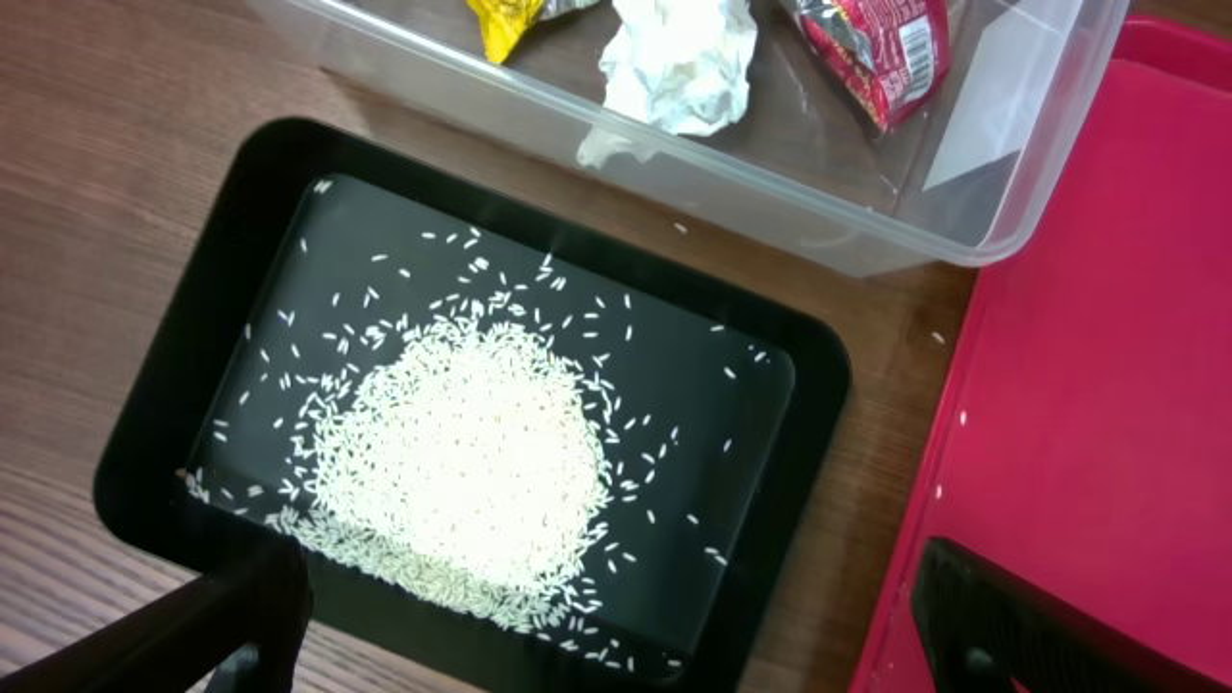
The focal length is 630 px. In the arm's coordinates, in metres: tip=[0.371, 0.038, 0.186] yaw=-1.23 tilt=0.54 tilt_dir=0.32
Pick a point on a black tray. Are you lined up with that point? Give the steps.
Black tray: at (682, 605)
Spot straight below the gripper: (608, 458)
Offset right in the picture ≈ 0.035 m
Offset up in the picture ≈ -0.066 m
Picture right, in the arm's axes = (cos(yaw), sin(yaw)) = (cos(-1.23), sin(-1.23)) = (0.334, -0.942)
Picture up, in the arm's axes = (-sin(yaw), cos(yaw)) = (0.942, 0.334)
Move = offset right * picture right + offset up * picture up = 0.035 * (0.334, -0.942) + (-0.066) * (0.942, 0.334) = (-0.050, -0.055) m
Target = tip + move = (0.371, 0.038) + (-0.050, -0.055) = (0.321, -0.017) m
Length of the move = sqrt((-0.050)^2 + (-0.055)^2) = 0.074 m
Lined up (within 0.02 m)? 0.074 >= 0.02, so no
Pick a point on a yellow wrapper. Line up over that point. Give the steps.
Yellow wrapper: at (507, 29)
Spot straight below the gripper: (608, 458)
Offset right in the picture ≈ -0.049 m
Offset up in the picture ≈ 0.194 m
Picture right, in the arm's axes = (cos(yaw), sin(yaw)) = (cos(-1.23), sin(-1.23)) = (0.334, -0.942)
Picture up, in the arm's axes = (-sin(yaw), cos(yaw)) = (0.942, 0.334)
Move = offset right * picture right + offset up * picture up = -0.049 * (0.334, -0.942) + 0.194 * (0.942, 0.334) = (0.166, 0.111) m
Target = tip + move = (0.371, 0.038) + (0.166, 0.111) = (0.537, 0.149) m
Length of the move = sqrt(0.166^2 + 0.111^2) = 0.200 m
Already lined up (within 0.02 m)? 0.200 >= 0.02, so no
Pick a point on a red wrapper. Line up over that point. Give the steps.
Red wrapper: at (878, 39)
Spot straight below the gripper: (608, 458)
Offset right in the picture ≈ 0.107 m
Offset up in the picture ≈ 0.173 m
Picture right, in the arm's axes = (cos(yaw), sin(yaw)) = (cos(-1.23), sin(-1.23)) = (0.334, -0.942)
Picture up, in the arm's axes = (-sin(yaw), cos(yaw)) = (0.942, 0.334)
Move = offset right * picture right + offset up * picture up = 0.107 * (0.334, -0.942) + 0.173 * (0.942, 0.334) = (0.199, -0.043) m
Target = tip + move = (0.371, 0.038) + (0.199, -0.043) = (0.570, -0.005) m
Length of the move = sqrt(0.199^2 + (-0.043)^2) = 0.204 m
Already lined up (within 0.02 m)? 0.204 >= 0.02, so no
